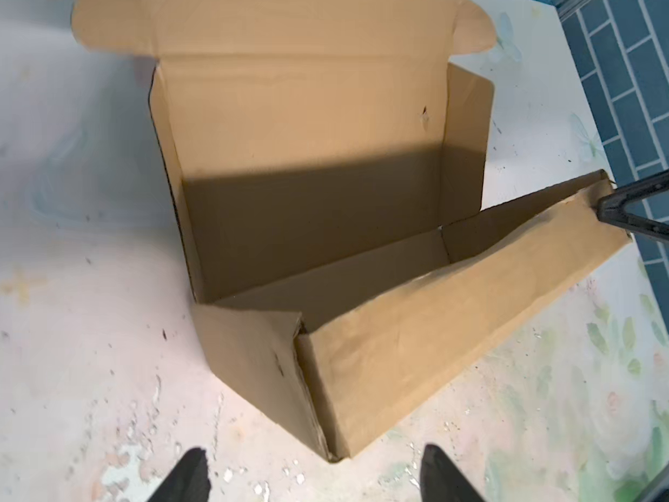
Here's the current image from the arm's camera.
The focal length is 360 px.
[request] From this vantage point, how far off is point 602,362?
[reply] I'd say 52 centimetres.
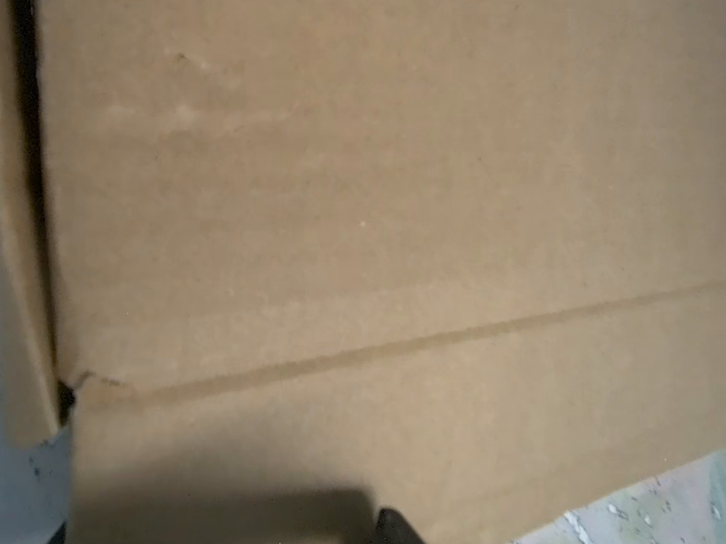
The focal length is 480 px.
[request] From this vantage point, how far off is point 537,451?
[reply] I'd say 13 centimetres.
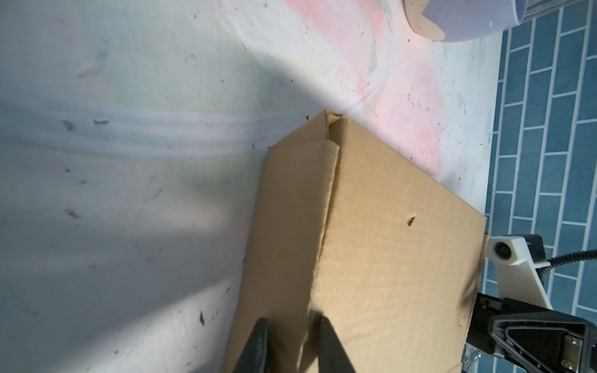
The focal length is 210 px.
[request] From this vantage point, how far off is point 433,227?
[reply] I'd say 16 centimetres.
